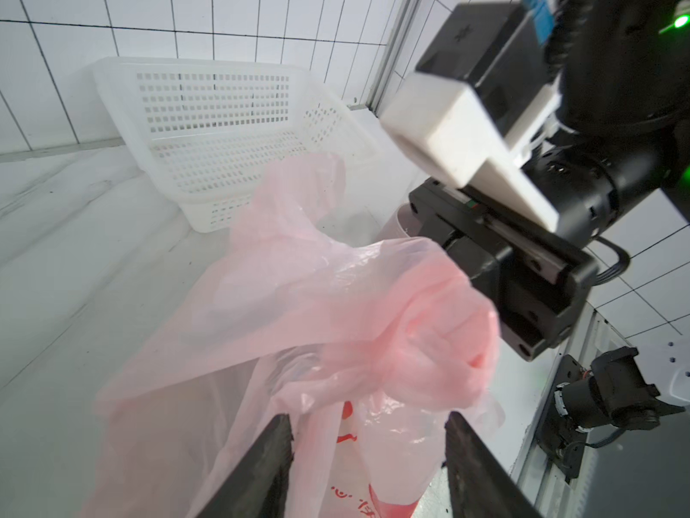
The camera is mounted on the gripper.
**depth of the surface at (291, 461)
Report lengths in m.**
Depth: 0.091m.

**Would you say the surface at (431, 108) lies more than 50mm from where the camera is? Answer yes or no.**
Yes

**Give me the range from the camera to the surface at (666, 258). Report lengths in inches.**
20.3in from the camera.

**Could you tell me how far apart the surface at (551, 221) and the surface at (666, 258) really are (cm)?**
It comes to 64.7cm.

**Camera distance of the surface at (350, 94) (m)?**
That's 0.773m.

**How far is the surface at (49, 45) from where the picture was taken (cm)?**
Somewhere near 37.5cm.

